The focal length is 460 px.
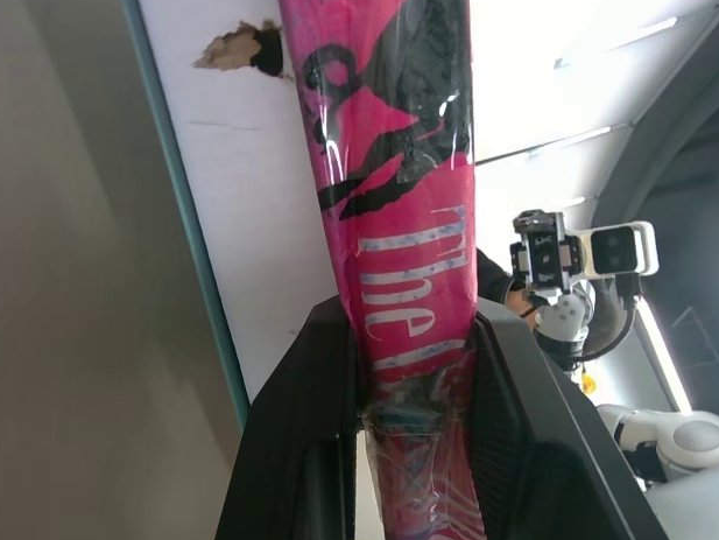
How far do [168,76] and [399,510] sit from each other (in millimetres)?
104

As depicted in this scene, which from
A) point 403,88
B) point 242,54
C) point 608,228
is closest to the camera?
point 403,88

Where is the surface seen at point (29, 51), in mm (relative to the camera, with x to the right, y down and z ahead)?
(-84, -56, 116)

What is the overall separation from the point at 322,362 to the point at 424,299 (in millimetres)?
19

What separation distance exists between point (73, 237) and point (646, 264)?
0.45m

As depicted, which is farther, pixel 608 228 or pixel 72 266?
pixel 608 228

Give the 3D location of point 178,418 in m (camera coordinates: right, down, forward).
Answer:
(-0.050, 0.042, 0.127)

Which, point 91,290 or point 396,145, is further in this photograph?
point 91,290

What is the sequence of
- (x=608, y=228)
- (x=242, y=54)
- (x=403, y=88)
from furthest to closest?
(x=608, y=228) → (x=242, y=54) → (x=403, y=88)

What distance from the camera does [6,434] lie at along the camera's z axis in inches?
3.36

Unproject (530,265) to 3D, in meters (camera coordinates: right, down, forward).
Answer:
(0.169, -0.004, 0.454)

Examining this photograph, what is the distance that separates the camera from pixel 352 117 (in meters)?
0.06

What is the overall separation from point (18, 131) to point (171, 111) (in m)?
0.04

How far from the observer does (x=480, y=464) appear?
7.3cm

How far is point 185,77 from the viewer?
0.328ft

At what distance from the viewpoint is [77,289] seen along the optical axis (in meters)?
0.11

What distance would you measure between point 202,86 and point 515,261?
0.43m

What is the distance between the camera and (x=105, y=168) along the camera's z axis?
0.12 m

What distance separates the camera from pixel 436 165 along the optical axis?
0.07 metres

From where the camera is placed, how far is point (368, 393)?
80 mm

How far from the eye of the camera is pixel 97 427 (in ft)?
0.34

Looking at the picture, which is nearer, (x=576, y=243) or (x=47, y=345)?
(x=47, y=345)

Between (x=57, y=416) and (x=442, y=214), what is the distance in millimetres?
91
